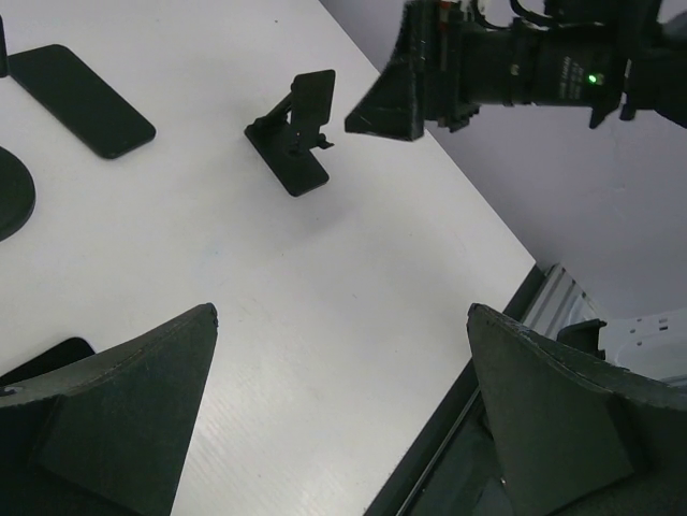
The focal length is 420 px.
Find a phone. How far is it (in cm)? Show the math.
Position in the image: (58, 80)
Opposite edges: (28, 52), (134, 149)
Size in pixels = √((134 − 28)² + (149 − 52)²) = 144 px
Real size ≈ 14.5 cm
Distance from the camera = focal length × real size / size in pixels = 420 × 14.5 / 144 = 42.3 cm
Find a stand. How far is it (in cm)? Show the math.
Position in the image: (282, 142)
Opposite edges: (246, 130), (321, 133)
Size in pixels = √((321 − 246)² + (133 − 130)²) = 75 px
Real size ≈ 10.0 cm
Distance from the camera = focal length × real size / size in pixels = 420 × 10.0 / 75 = 56.0 cm
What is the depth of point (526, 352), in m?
0.101
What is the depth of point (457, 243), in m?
0.669
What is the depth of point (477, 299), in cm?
63.7
